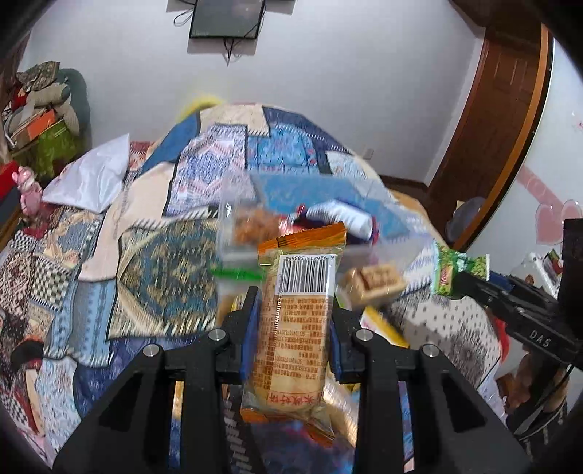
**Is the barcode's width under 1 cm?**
No.

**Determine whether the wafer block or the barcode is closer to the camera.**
The barcode.

